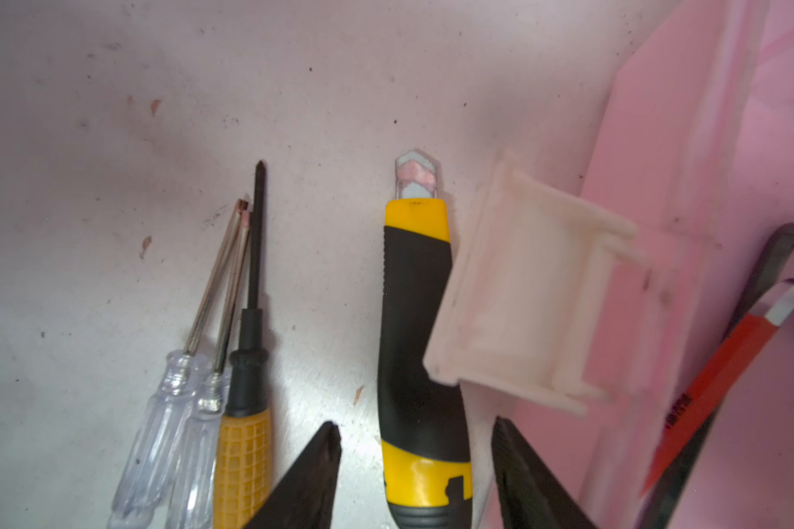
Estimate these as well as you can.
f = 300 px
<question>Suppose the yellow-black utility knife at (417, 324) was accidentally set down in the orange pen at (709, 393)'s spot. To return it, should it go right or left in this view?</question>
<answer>Left</answer>
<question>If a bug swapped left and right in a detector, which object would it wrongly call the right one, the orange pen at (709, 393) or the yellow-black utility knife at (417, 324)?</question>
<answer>The yellow-black utility knife</answer>
